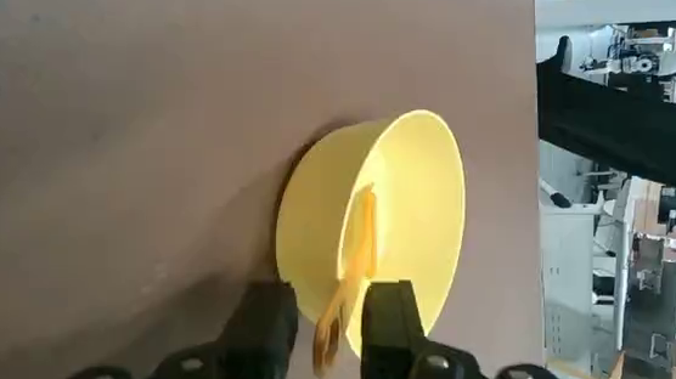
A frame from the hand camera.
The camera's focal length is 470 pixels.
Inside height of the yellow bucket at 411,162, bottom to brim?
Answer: ~3.6 cm.
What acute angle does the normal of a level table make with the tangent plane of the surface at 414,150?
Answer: ~21°.
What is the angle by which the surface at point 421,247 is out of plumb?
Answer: ~19°.
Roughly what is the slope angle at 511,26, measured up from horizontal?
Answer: ~0°.
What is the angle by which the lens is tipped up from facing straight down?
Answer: ~54°.
